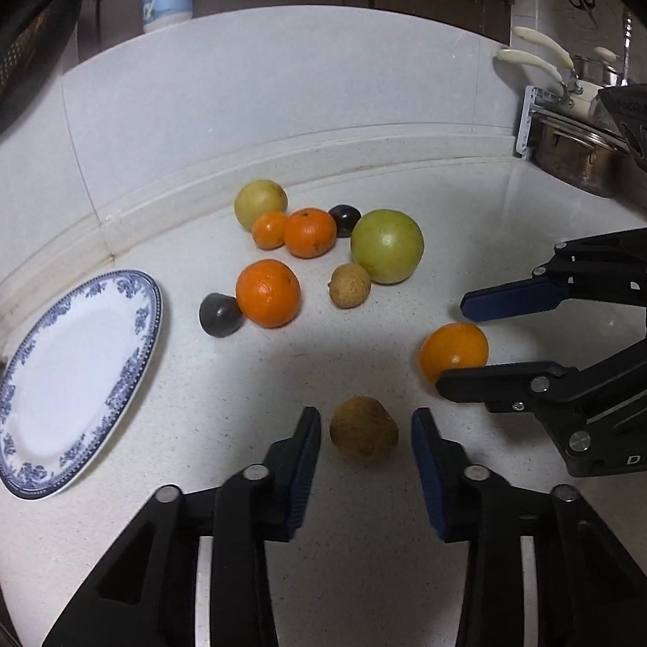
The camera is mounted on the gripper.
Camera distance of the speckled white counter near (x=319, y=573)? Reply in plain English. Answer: Measured from the camera, the speckled white counter is 3.7 in away.
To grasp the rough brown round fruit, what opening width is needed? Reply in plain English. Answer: In reality, the rough brown round fruit is 1.0 in wide.
